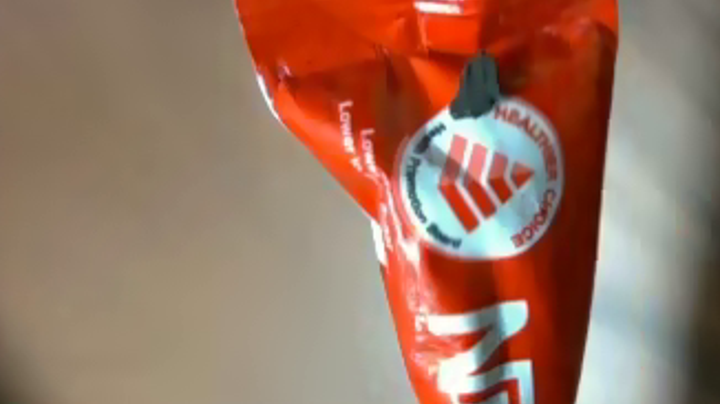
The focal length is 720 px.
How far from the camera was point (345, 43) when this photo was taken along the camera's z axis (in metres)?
0.066

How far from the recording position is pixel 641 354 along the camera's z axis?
0.116 meters

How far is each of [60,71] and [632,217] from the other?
0.482 ft

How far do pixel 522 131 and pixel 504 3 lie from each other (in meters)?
0.012

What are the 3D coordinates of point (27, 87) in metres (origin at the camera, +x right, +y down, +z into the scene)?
(-0.084, -0.029, 0.204)

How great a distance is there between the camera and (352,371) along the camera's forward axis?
0.156 m

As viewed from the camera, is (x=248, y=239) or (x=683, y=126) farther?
(x=248, y=239)

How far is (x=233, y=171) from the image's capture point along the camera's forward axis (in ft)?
0.543

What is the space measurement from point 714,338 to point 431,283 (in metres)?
0.071

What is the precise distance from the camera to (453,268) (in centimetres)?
6.1

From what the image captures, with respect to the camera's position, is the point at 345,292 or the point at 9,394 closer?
the point at 345,292

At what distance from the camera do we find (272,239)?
0.533ft

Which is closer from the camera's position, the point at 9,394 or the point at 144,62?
the point at 144,62

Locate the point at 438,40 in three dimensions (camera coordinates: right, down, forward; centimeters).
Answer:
(0.7, -1.4, 6.4)

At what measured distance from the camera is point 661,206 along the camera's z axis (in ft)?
0.359

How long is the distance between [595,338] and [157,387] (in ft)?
0.403

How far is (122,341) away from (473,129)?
0.540 ft

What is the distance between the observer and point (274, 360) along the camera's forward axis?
6.66 inches

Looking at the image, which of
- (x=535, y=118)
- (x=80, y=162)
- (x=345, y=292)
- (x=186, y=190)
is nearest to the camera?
(x=535, y=118)

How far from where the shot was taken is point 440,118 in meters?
0.061

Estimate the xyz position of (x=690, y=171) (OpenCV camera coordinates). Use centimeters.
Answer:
(5.2, -0.5, 10.6)

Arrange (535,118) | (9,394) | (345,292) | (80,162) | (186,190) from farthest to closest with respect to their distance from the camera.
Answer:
(9,394) → (80,162) → (186,190) → (345,292) → (535,118)

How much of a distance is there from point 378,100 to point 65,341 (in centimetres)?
18.2
